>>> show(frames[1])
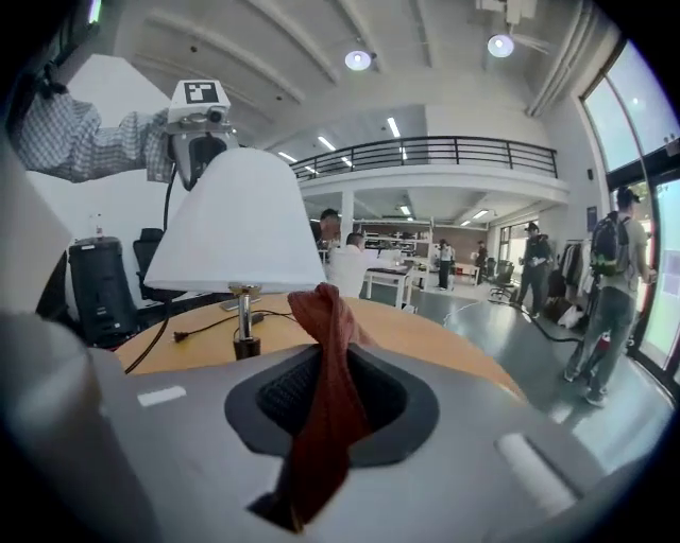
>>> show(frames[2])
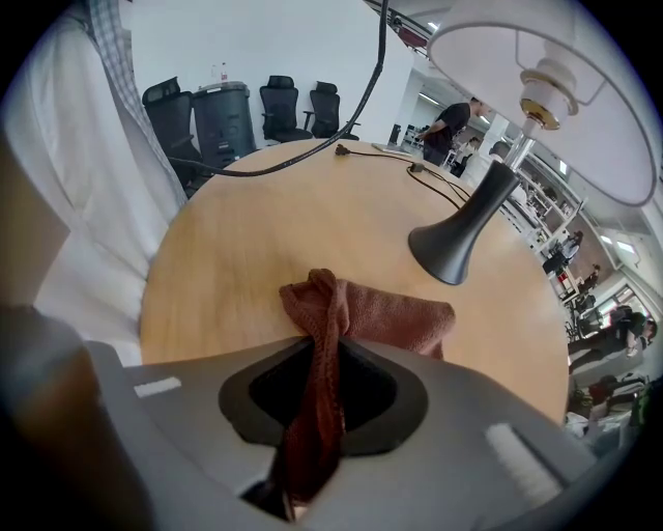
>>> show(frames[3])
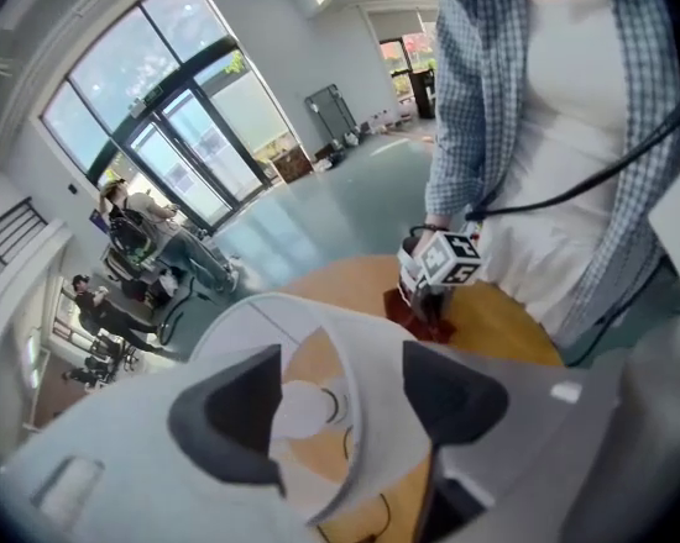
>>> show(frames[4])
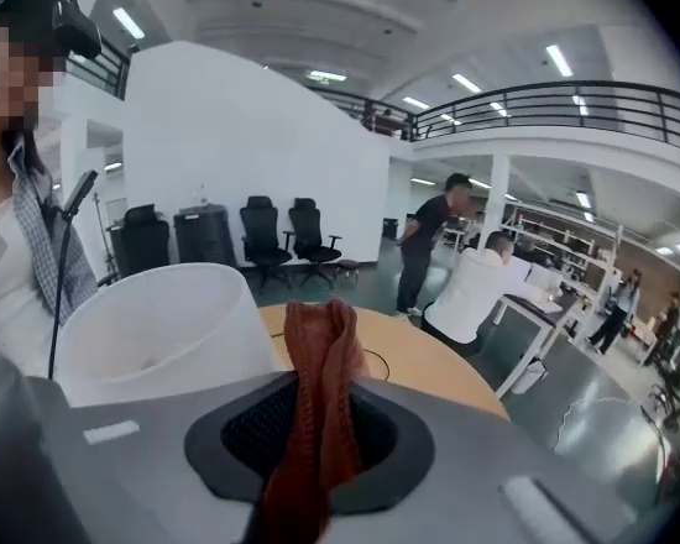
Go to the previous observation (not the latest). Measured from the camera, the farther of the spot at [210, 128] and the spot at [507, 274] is the spot at [210, 128].
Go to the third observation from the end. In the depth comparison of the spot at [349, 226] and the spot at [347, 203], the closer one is the spot at [349, 226].
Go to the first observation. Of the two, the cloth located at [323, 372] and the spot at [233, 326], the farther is the spot at [233, 326].
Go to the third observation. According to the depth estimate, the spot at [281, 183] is 2.89 metres from the camera.
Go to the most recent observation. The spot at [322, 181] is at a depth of 2.36 metres.
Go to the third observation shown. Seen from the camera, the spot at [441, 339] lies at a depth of 0.35 metres.
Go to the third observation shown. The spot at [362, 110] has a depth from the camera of 2.37 metres.
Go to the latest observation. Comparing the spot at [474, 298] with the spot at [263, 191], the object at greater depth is the spot at [263, 191].
